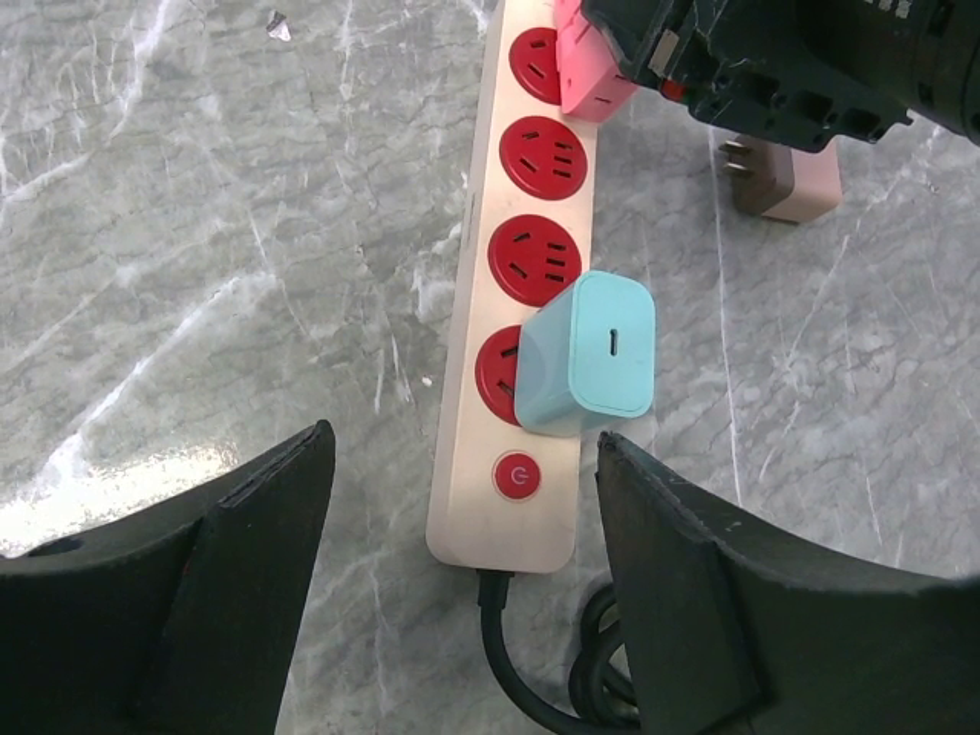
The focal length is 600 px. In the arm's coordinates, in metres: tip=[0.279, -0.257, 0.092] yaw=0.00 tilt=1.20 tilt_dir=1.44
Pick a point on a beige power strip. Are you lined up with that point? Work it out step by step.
Beige power strip: pixel (467, 506)
Spot straight below the gripper: (404, 477)
Error right in the picture ~ 0.015 m
Error up in the picture ~ -0.012 m
Picture right, in the arm's axes = (cos(yaw), sin(yaw)) = (cos(0.00), sin(0.00)) = (1.000, 0.000)
Picture up, in the arm's axes = (-sin(yaw), cos(yaw)) = (0.000, 1.000)
Move = error right * picture right + error up * picture up = 0.015 * (1.000, 0.000) + (-0.012) * (0.000, 1.000) = (0.015, -0.012) m
Goal = tip + move = (0.279, -0.257) + (0.015, -0.012) = (0.294, -0.269) m
Distance to move = sqrt(0.015**2 + (-0.012)**2) = 0.019 m
Lined up (within 0.02 m)? 0.019 < 0.02, so yes
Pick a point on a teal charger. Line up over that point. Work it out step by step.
Teal charger: pixel (590, 356)
Spot straight below the gripper: (404, 477)
Error right in the picture ~ 0.035 m
Error up in the picture ~ 0.026 m
Picture right, in the arm's axes = (cos(yaw), sin(yaw)) = (cos(0.00), sin(0.00)) = (1.000, 0.000)
Picture up, in the arm's axes = (-sin(yaw), cos(yaw)) = (0.000, 1.000)
Move = error right * picture right + error up * picture up = 0.035 * (1.000, 0.000) + 0.026 * (0.000, 1.000) = (0.035, 0.026) m
Goal = tip + move = (0.279, -0.257) + (0.035, 0.026) = (0.314, -0.231) m
Distance to move = sqrt(0.035**2 + 0.026**2) = 0.044 m
Lined up before moving (within 0.02 m)? 0.044 >= 0.02, so no
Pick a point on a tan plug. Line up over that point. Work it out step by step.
Tan plug: pixel (789, 181)
Spot straight below the gripper: (404, 477)
Error right in the picture ~ 0.166 m
Error up in the picture ~ 0.142 m
Picture right, in the arm's axes = (cos(yaw), sin(yaw)) = (cos(0.00), sin(0.00)) = (1.000, 0.000)
Picture up, in the arm's axes = (-sin(yaw), cos(yaw)) = (0.000, 1.000)
Move = error right * picture right + error up * picture up = 0.166 * (1.000, 0.000) + 0.142 * (0.000, 1.000) = (0.166, 0.142) m
Goal = tip + move = (0.279, -0.257) + (0.166, 0.142) = (0.445, -0.115) m
Distance to move = sqrt(0.166**2 + 0.142**2) = 0.218 m
Lined up before moving (within 0.02 m)? 0.218 >= 0.02, so no
